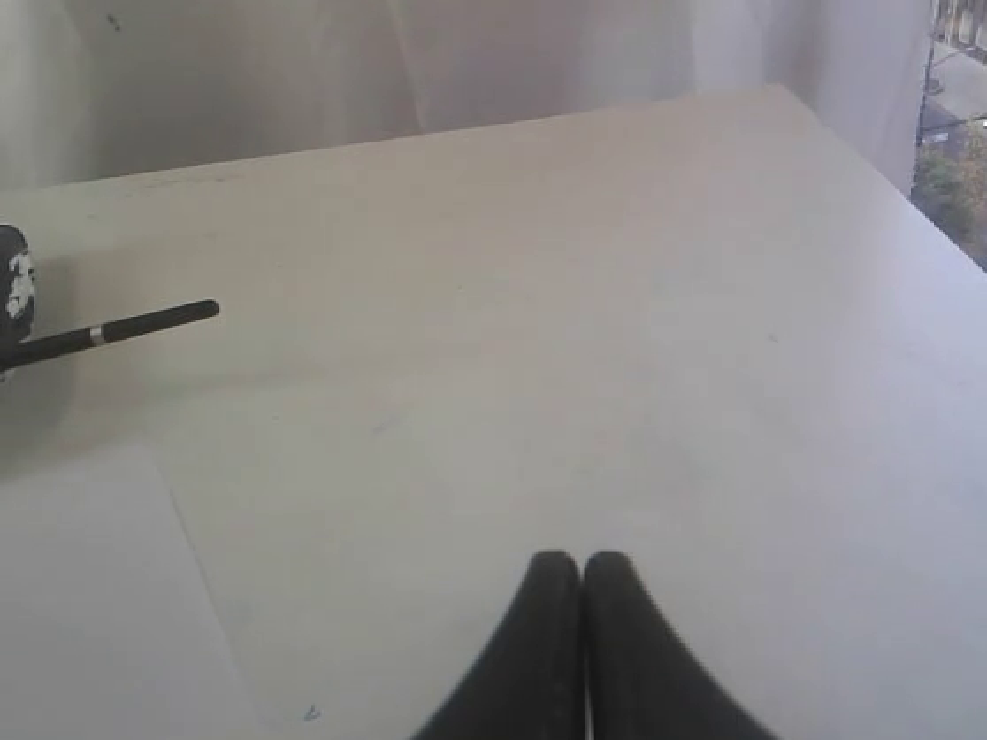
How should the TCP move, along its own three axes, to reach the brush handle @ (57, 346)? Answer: 9.2 inches to the left, 2.0 inches down and 11.5 inches forward.
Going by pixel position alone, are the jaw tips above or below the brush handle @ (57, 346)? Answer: Below.
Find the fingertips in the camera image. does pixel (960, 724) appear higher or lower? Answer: Lower.
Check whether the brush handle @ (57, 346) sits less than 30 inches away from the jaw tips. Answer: Yes.
